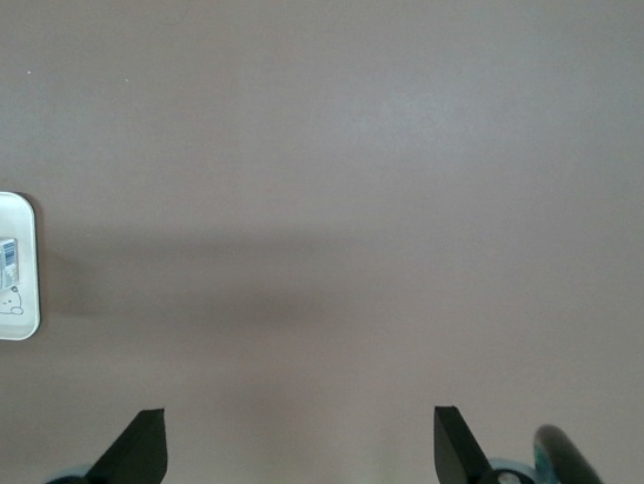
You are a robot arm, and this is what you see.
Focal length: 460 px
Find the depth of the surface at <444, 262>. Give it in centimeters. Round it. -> 63 centimeters
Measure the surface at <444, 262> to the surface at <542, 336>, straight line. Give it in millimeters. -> 180 millimeters
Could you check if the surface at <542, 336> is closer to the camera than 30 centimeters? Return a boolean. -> false
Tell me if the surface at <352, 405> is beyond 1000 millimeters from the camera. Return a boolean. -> false
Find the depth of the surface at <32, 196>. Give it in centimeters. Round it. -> 65 centimeters
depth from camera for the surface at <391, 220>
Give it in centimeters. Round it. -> 63 centimeters
